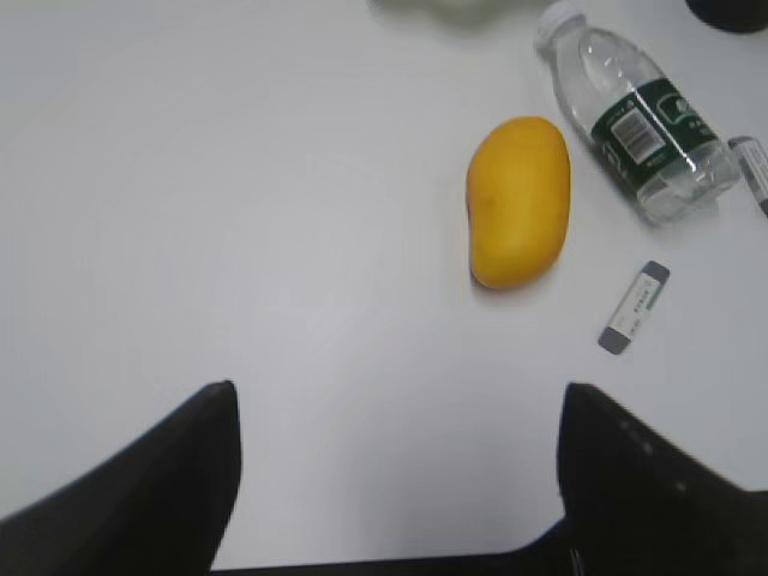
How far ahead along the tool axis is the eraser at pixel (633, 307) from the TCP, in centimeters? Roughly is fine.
24
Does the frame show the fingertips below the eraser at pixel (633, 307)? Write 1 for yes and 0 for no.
1
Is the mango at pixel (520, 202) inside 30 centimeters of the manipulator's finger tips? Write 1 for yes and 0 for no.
1
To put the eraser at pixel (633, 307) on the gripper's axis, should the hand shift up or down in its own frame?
down
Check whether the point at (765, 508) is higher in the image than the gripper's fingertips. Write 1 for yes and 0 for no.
0
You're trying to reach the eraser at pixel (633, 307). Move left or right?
right
